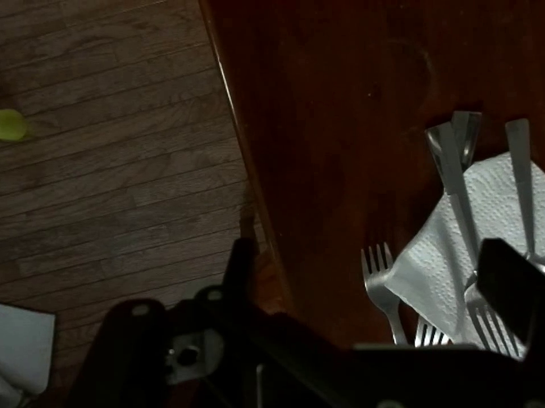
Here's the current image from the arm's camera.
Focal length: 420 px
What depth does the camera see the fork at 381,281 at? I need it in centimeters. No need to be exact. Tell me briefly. The depth of the fork at 381,281 is 30 cm.
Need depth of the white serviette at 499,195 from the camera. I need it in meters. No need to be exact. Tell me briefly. In camera coordinates, the white serviette at 499,195 has a depth of 0.30 m.
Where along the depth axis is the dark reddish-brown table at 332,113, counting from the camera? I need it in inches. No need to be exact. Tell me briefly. The distance between the lens and the dark reddish-brown table at 332,113 is 12 in.
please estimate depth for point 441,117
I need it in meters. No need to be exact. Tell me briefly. The distance between the lens and point 441,117 is 0.29 m.
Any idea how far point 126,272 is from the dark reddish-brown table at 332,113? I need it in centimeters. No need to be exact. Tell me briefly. Taking depth into account, point 126,272 and the dark reddish-brown table at 332,113 are 104 cm apart.
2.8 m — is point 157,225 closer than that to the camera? yes
